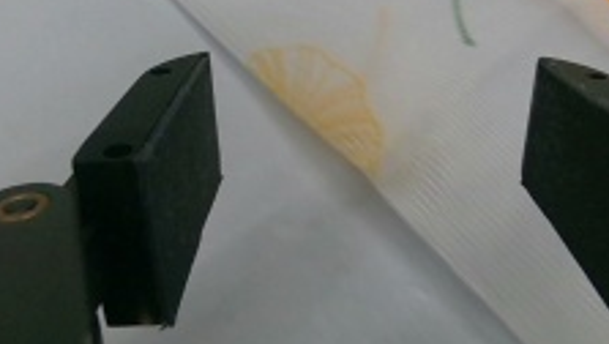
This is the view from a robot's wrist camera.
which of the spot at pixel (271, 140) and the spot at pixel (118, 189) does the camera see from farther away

The spot at pixel (271, 140)

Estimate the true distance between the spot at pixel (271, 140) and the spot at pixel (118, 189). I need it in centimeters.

7.5 cm

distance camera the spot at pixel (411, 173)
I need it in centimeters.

14.3 cm

